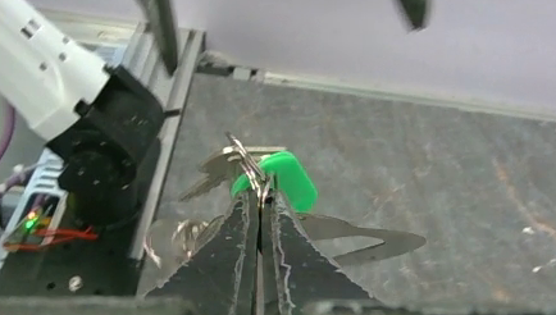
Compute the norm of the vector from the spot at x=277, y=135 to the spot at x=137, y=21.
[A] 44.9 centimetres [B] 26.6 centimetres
[B] 26.6 centimetres
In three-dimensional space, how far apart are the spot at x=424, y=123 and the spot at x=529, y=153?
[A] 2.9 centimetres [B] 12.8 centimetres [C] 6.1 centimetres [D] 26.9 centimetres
[B] 12.8 centimetres
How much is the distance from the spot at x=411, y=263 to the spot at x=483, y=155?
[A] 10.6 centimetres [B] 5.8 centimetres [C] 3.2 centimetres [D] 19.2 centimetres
[D] 19.2 centimetres
